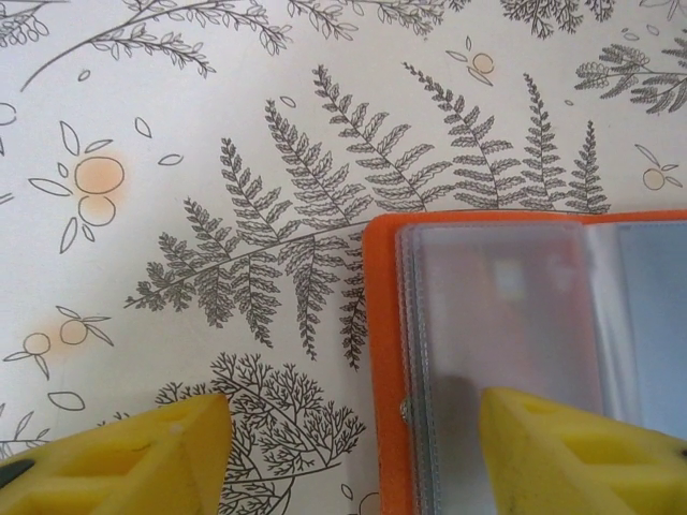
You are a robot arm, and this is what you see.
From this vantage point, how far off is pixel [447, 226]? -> Approximately 11.1 cm.
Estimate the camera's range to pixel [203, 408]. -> Approximately 8.2 cm.
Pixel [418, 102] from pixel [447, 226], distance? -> Approximately 4.9 cm.
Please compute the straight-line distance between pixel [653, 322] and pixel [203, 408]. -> Approximately 13.4 cm.
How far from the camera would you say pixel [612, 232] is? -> Approximately 12.9 cm.
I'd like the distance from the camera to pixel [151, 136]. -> Approximately 12.0 cm.
